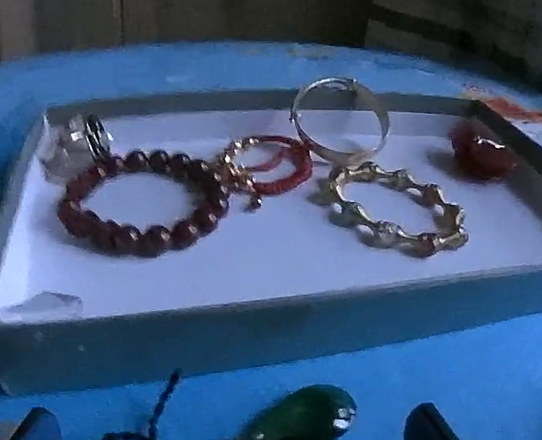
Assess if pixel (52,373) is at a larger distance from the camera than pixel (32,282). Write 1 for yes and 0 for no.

0

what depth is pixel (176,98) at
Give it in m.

0.267 m

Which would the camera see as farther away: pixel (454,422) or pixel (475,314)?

pixel (475,314)

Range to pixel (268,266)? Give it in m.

0.192 m

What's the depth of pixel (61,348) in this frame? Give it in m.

0.122 m

